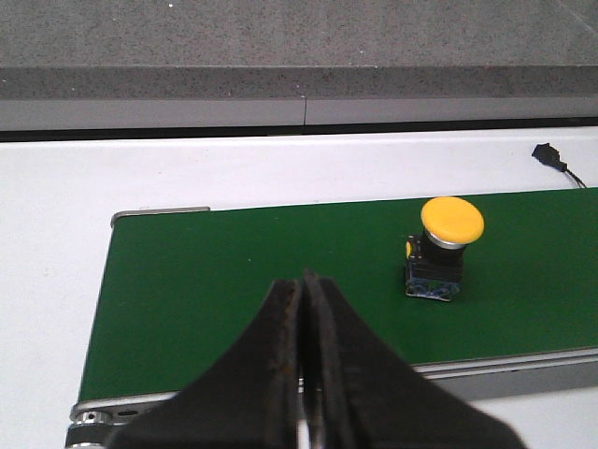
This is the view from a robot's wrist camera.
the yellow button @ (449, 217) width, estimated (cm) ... 3.7
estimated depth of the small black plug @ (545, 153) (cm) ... 54.8
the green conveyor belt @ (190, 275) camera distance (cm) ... 33.9
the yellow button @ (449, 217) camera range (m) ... 0.292
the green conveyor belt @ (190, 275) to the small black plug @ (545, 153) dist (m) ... 0.441
